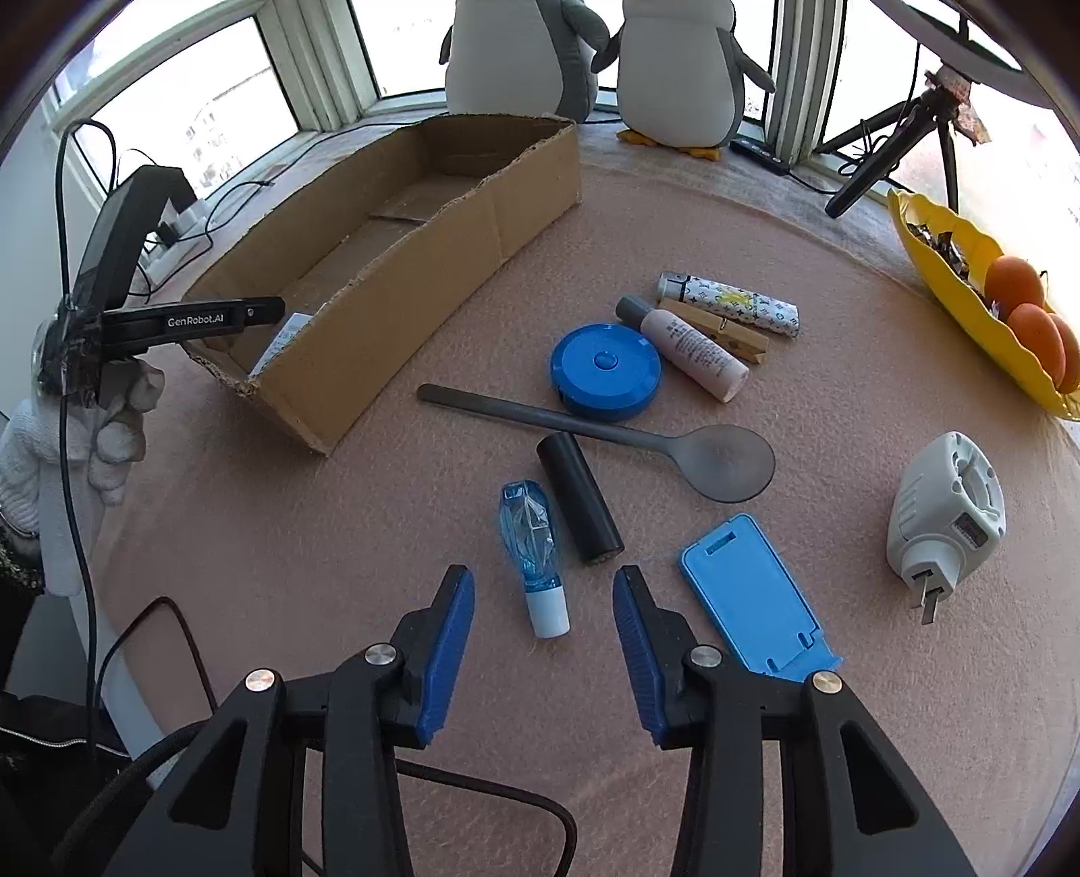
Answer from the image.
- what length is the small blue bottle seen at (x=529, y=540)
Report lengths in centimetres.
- About 5.5 cm.
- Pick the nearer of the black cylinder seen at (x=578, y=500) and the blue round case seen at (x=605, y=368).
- The black cylinder.
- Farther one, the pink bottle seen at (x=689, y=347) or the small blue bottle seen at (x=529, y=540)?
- The pink bottle.
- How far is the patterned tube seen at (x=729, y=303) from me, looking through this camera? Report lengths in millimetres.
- About 190 mm.
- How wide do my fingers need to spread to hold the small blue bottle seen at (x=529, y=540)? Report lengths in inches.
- About 0.6 in.
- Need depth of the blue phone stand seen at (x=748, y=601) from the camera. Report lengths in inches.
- About 5.4 in.
